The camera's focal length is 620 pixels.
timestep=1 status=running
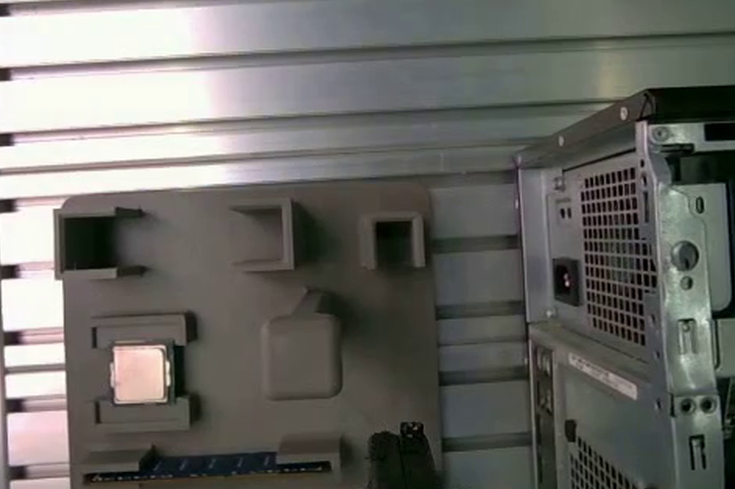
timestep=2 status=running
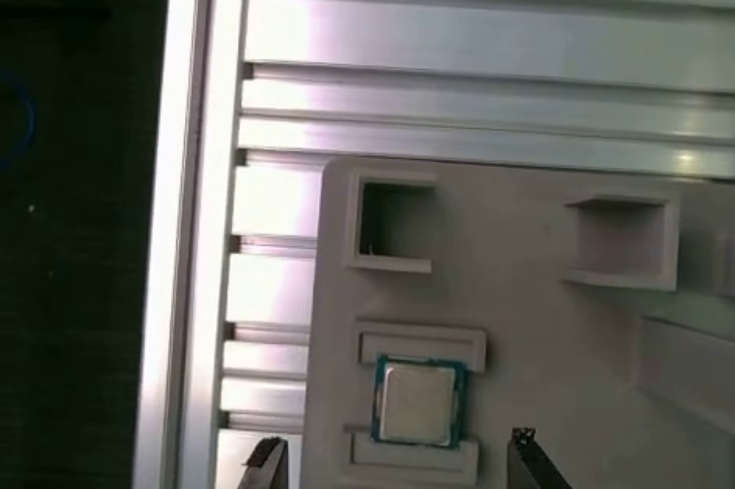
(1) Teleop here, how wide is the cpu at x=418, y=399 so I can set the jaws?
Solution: Around 3.8 centimetres.
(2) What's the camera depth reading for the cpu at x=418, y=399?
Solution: Around 25.7 centimetres.
